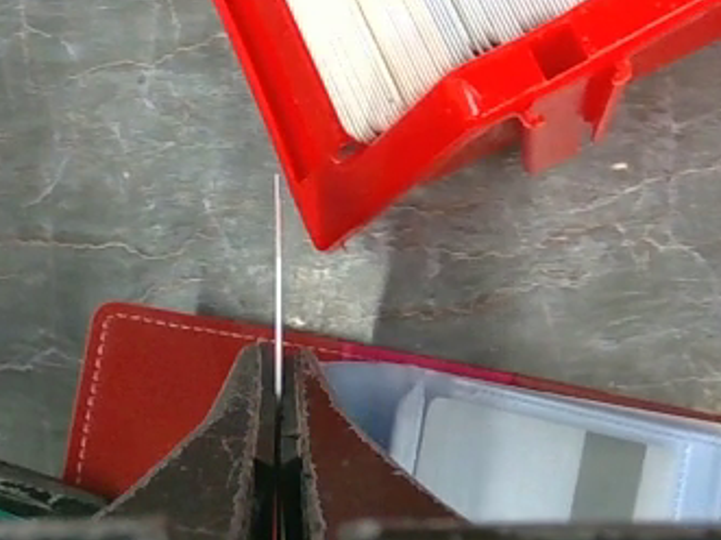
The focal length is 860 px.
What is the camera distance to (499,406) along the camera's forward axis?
0.200 metres

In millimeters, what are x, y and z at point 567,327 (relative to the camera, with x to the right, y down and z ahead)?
(48, 14, 206)

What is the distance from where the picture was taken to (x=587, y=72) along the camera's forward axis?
0.441 ft

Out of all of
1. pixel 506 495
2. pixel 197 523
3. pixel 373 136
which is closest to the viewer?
pixel 197 523

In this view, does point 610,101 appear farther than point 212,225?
No

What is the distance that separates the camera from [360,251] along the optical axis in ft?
0.711

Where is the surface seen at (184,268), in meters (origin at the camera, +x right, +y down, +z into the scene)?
(-0.047, 0.000, 0.226)

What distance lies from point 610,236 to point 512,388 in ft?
0.140

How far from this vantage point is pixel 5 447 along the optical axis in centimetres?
23.3

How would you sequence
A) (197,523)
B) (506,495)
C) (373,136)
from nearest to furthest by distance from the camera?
1. (197,523)
2. (373,136)
3. (506,495)

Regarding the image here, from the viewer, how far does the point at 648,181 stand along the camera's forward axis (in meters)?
0.205

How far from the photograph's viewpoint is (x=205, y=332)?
205mm

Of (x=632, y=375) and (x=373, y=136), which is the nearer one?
(x=373, y=136)

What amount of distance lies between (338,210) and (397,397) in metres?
0.053

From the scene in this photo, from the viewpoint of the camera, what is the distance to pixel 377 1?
0.162 m

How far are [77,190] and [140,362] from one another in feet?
0.190

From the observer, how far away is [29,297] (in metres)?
0.234

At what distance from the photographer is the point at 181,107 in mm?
229

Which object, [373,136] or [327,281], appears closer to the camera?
[373,136]

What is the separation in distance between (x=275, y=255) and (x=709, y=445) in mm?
110

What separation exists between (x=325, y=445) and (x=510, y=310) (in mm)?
116

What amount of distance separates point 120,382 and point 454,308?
8.4 cm

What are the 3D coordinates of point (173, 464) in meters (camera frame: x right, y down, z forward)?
(-0.021, 0.022, 0.094)
